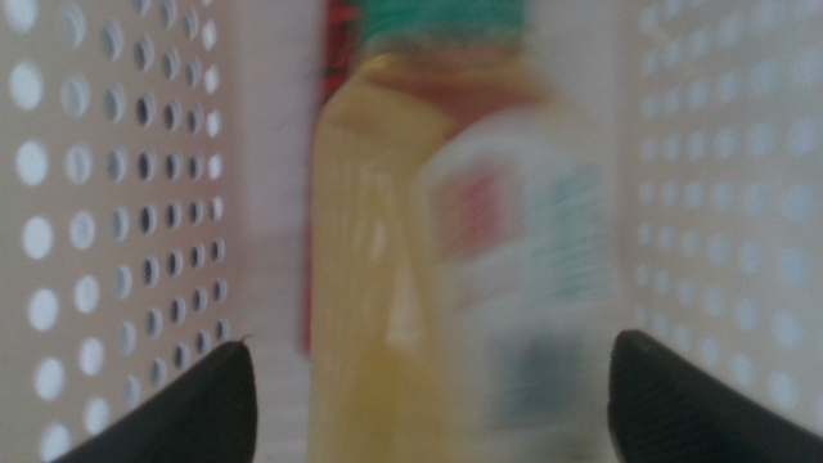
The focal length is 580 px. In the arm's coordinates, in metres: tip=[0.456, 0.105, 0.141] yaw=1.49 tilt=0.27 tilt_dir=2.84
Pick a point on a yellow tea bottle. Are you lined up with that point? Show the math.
Yellow tea bottle: pixel (425, 245)
Where the gripper would land: (423, 351)
Gap right in the image ≈ 0.002 m
Gap up in the image ≈ 0.026 m
Image right, in the arm's axes = (cos(yaw), sin(yaw)) = (cos(1.49), sin(1.49)) = (0.081, 0.997)
Image up, in the arm's axes = (-sin(yaw), cos(yaw)) = (-0.997, 0.081)
Move = gap right × image right + gap up × image up = 0.002 × (0.081, 0.997) + 0.026 × (-0.997, 0.081) = (-0.026, 0.004) m
Goal = tip + move = (0.456, 0.105) + (-0.026, 0.004) = (0.430, 0.109) m
Distance to move = √((-0.026)² + 0.004²) = 0.026 m
Lined up (within 0.02 m)? 0.026 ≥ 0.02, so no
